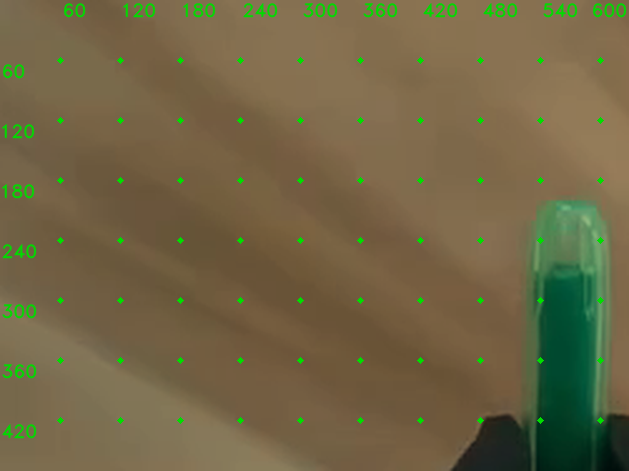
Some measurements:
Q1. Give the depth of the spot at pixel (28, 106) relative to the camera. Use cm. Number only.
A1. 15.7

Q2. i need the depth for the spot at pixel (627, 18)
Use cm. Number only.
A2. 17.7

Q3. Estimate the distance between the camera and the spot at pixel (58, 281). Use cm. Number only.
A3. 15.9

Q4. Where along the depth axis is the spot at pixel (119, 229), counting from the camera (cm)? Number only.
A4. 16.1

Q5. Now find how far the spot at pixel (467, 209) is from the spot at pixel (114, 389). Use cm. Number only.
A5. 7.8

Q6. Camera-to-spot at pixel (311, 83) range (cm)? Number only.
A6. 16.6

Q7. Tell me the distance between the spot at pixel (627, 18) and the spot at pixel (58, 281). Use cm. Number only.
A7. 12.9

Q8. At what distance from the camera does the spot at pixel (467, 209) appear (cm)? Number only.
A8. 17.2

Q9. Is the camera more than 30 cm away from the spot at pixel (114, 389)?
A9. No.

